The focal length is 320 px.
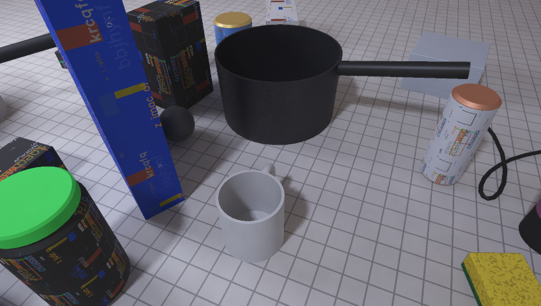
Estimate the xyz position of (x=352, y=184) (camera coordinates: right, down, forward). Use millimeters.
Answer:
(115, 44, 456)

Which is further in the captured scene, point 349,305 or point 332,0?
point 332,0

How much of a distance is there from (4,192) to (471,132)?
0.473 metres

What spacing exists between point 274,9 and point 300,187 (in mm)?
475

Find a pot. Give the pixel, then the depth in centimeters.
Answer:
(300, 99), 46.3 centimeters

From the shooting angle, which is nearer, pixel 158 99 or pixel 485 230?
pixel 485 230

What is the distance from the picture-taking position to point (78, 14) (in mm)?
251

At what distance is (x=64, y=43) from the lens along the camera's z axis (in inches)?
10.08

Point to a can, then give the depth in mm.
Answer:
[459, 132], 388 mm

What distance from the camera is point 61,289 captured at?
0.946 feet

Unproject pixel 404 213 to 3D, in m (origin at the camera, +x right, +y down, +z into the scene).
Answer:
(0.173, 0.078, 0.419)

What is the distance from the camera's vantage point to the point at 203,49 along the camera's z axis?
1.877 feet

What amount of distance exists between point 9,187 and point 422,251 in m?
0.418

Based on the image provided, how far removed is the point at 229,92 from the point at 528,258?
43.1 centimetres

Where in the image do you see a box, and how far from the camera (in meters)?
[173, 51], 0.514 meters

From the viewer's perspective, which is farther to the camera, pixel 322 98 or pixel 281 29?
pixel 281 29

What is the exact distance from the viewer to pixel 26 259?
0.250 meters

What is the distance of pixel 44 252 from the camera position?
0.253 meters

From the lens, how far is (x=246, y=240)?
0.341 metres

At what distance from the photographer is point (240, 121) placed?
51.1 centimetres
